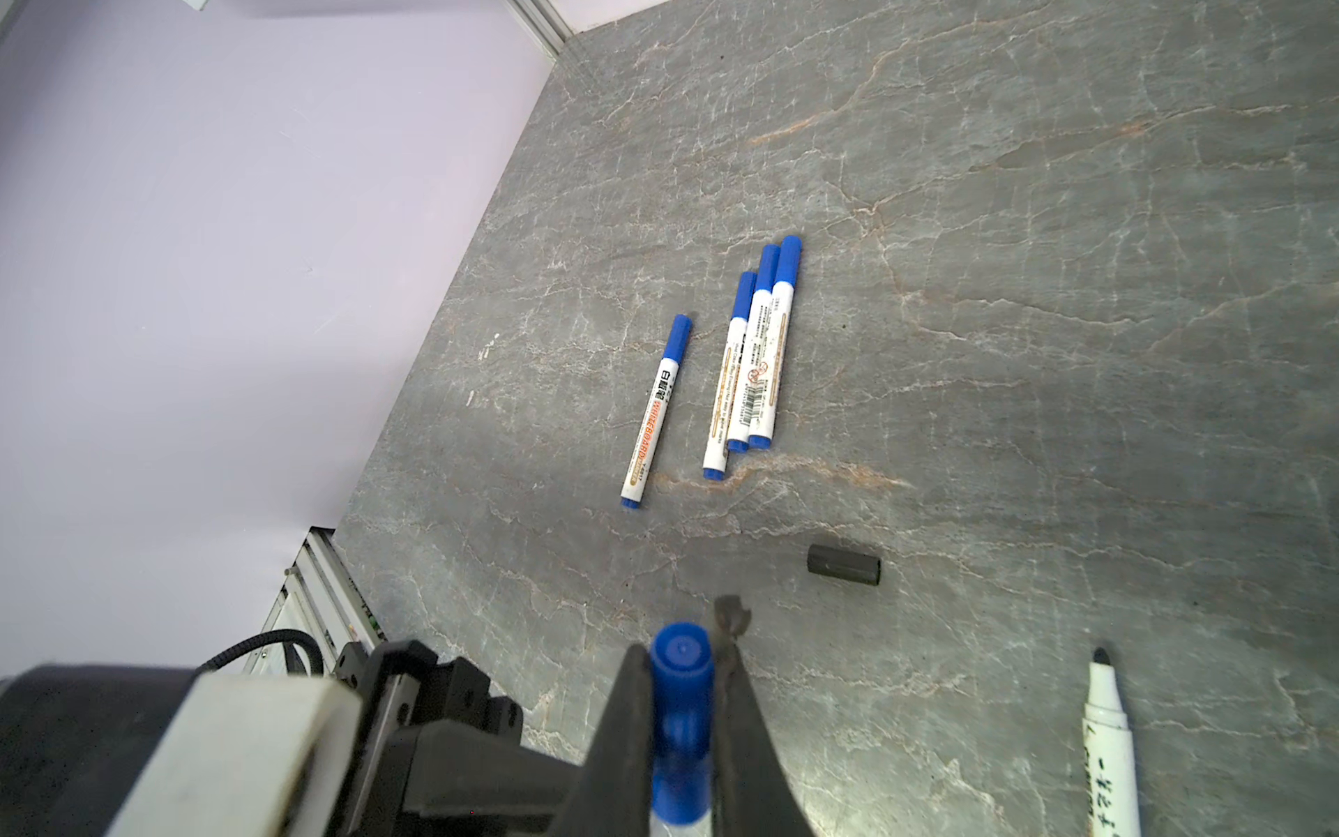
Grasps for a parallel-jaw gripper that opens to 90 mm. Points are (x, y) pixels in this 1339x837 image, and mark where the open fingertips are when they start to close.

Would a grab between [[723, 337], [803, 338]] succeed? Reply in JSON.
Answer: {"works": true}

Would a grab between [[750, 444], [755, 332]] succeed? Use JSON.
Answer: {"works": false, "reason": "too_narrow"}

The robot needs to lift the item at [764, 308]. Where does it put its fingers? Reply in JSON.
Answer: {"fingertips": [[717, 359], [802, 356]]}

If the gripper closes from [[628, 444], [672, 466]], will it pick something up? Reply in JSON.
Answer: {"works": true}

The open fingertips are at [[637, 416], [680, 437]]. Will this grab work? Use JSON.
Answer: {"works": true}

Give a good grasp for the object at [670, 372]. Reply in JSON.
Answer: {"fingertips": [[637, 404], [688, 420]]}

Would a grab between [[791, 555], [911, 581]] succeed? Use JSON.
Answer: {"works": true}

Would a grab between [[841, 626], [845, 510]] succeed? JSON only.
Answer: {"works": true}

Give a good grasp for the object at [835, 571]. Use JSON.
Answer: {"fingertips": [[842, 604], [851, 529]]}

